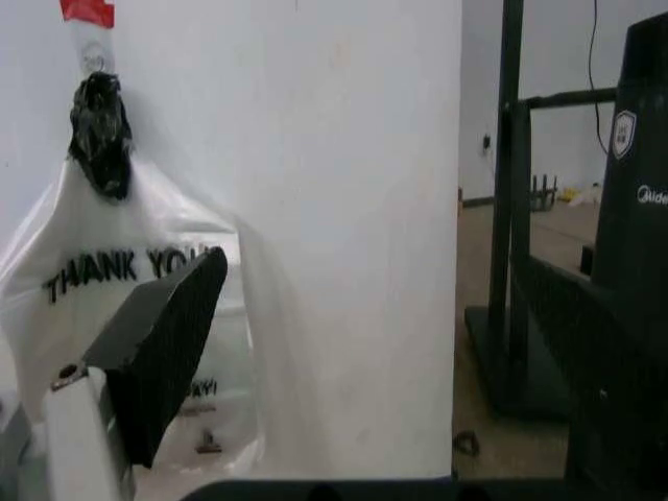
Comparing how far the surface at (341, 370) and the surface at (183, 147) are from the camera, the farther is the surface at (341, 370).
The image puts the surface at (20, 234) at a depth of sixteen inches.
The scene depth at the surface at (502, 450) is thirty inches.
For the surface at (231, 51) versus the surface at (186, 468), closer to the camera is the surface at (231, 51).
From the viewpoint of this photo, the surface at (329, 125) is nineteen inches away.
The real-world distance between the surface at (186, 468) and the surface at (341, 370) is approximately eleven inches.
